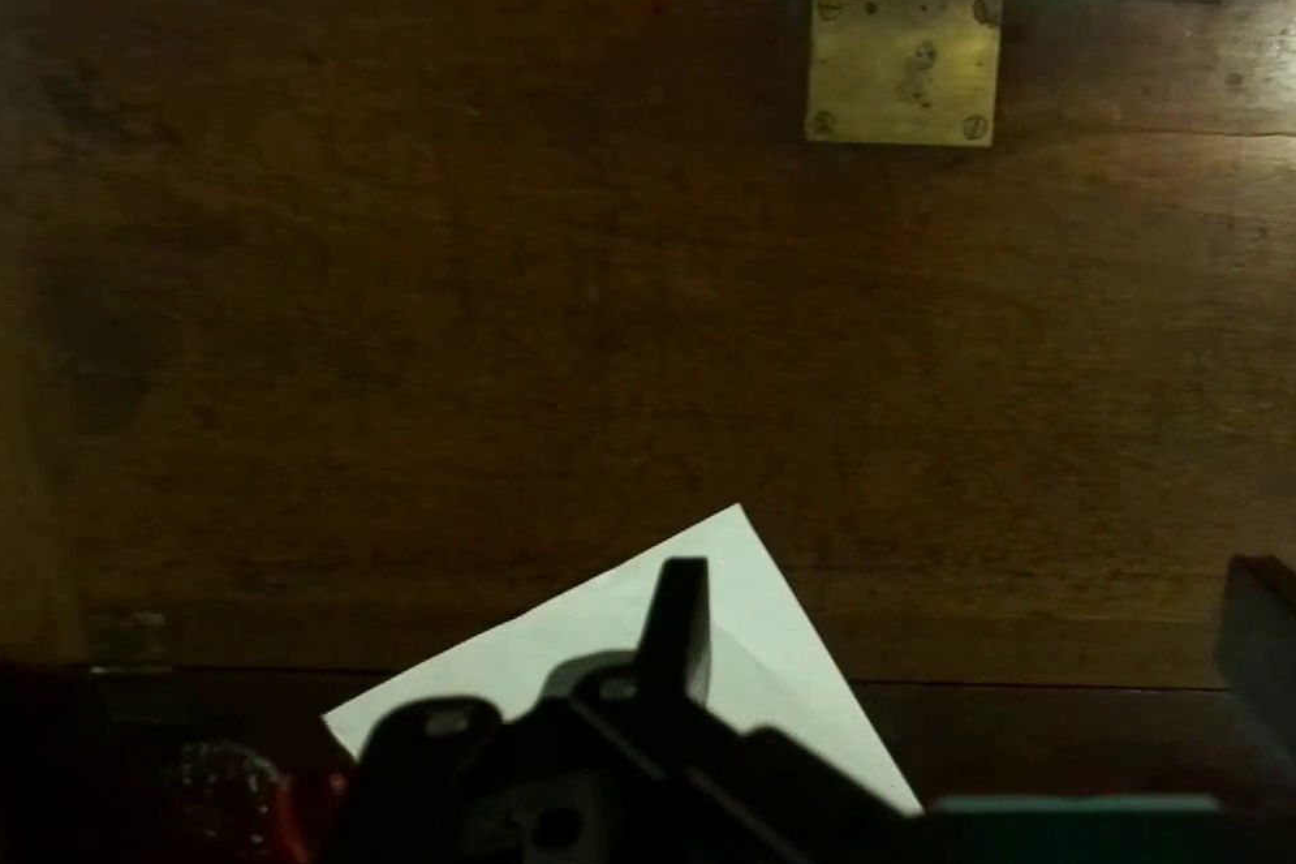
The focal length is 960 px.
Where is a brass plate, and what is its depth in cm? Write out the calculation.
Pixel: (905, 48)
Opposite edges: (811, 64), (997, 71)
Size in pixels = sqrt((997 - 811)^2 + (71 - 64)^2) = 186 px
True size: about 7.9 cm
Distance from the camera = focal length * true size / size in pixels = 960 * 7.9 / 186 = 40.8 cm
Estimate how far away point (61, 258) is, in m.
0.429
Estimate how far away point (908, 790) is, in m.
0.506
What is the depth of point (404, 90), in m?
0.406
